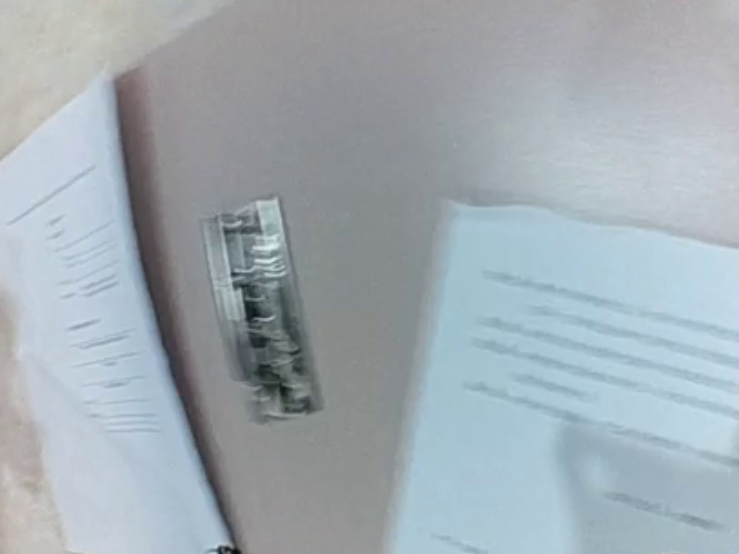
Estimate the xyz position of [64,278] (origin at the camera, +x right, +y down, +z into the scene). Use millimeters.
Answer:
(-195, 1, 365)

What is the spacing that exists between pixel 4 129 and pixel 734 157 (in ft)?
1.515

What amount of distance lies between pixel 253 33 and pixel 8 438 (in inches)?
15.05

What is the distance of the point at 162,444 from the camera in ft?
1.080

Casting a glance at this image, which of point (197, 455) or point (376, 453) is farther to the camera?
point (197, 455)

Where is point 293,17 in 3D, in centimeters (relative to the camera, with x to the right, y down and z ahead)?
(-3.6, -11.6, 26.2)

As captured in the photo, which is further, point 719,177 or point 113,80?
point 113,80

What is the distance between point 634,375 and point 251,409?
17.7 centimetres

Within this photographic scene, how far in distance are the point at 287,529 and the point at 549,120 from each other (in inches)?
8.79

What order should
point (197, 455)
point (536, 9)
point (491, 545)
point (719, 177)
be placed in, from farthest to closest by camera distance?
1. point (197, 455)
2. point (491, 545)
3. point (536, 9)
4. point (719, 177)

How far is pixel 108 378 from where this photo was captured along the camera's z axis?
349 millimetres

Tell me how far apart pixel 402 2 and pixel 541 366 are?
15.3 cm

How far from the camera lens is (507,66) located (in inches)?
8.47

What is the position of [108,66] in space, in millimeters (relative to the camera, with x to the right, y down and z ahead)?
(-157, -123, 333)

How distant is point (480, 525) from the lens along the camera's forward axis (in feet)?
0.774

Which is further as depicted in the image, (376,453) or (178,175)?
(178,175)

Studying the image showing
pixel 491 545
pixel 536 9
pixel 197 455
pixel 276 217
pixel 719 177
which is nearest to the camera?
pixel 719 177

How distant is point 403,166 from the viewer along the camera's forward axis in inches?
9.45

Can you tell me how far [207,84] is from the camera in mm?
290

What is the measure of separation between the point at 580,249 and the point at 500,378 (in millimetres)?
57

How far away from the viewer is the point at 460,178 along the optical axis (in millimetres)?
228

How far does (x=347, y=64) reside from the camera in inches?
9.81

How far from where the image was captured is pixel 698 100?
0.597ft
